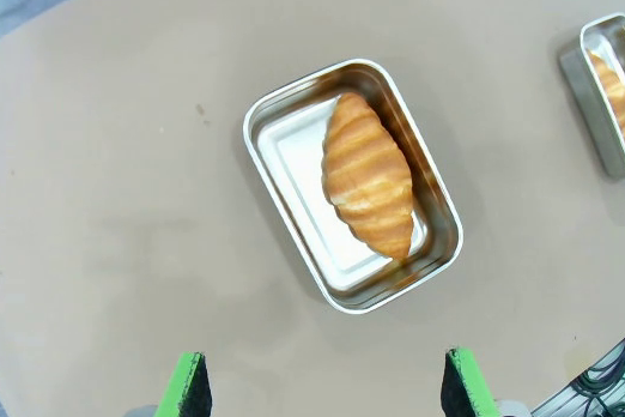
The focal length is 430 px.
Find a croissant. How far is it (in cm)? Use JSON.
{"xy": [366, 173], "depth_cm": 33.9}
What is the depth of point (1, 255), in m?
0.338
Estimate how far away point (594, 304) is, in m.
0.430
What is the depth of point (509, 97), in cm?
39.9
